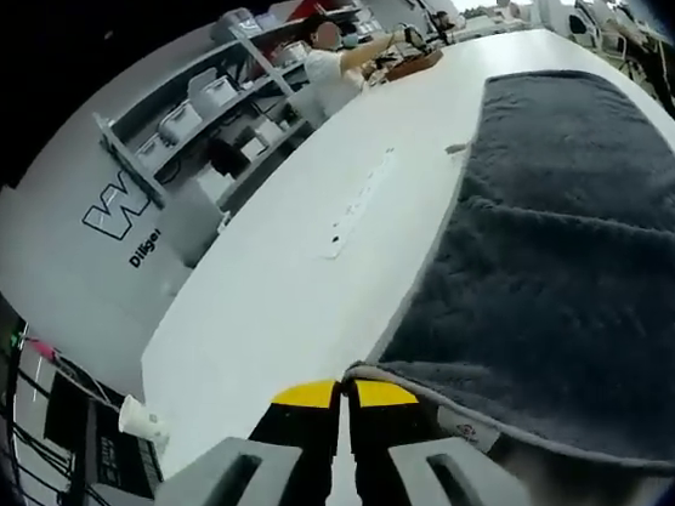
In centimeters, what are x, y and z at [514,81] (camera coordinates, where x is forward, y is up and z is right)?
(37.3, 39.0, 38.8)

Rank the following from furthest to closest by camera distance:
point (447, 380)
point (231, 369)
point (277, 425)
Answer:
point (231, 369) > point (447, 380) > point (277, 425)

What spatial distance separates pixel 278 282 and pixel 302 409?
0.307 metres

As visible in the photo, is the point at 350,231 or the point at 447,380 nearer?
the point at 447,380

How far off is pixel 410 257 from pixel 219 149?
2363mm

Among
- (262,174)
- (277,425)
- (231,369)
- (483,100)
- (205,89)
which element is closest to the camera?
(277,425)

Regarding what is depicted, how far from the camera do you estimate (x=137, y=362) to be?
166.4 centimetres

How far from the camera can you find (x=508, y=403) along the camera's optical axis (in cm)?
11.3

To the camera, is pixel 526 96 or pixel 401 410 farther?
pixel 526 96

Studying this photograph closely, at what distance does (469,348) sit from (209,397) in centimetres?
33.3

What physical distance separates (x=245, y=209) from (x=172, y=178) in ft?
6.113

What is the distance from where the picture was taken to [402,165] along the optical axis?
392 millimetres

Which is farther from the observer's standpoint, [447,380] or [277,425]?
[447,380]

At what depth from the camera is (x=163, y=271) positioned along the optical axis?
2.023 meters

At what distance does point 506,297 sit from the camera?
0.161 metres

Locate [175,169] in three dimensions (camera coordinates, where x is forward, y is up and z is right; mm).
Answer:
(2041, 830, -1570)

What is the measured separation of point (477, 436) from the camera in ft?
0.358

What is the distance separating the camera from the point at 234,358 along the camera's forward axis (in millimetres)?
311

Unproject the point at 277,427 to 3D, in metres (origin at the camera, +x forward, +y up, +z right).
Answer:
(0.064, -0.053, -0.019)

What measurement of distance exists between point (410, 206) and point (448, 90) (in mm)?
494

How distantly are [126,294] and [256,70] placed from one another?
270.1cm

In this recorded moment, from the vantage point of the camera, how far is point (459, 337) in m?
0.166

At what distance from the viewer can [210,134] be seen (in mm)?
2243
